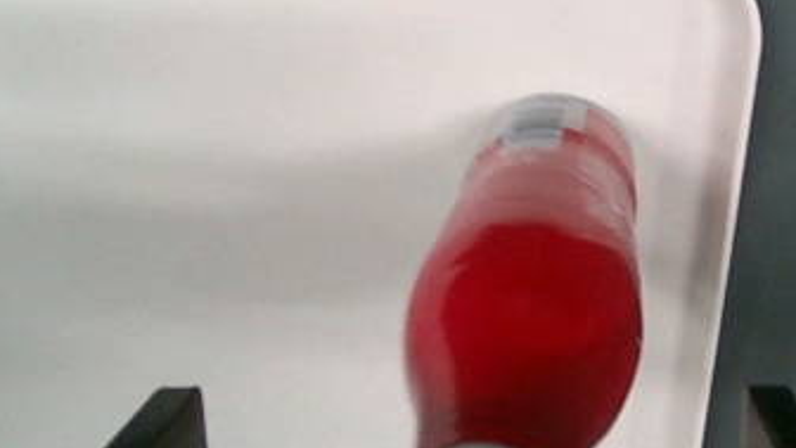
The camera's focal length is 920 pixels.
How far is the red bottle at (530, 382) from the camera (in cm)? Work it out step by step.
Actual size ~ 4.1 cm
Opposite edges: (409, 368), (625, 394)
Size in pixels = sqrt((625 - 409)**2 + (394 - 368)**2) = 218 px
Depth = focal length * actual size / size in pixels = 920 * 4.1 / 218 = 17.3 cm
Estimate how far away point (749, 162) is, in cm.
30.5
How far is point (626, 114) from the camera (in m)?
0.30
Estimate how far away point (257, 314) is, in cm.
32.9
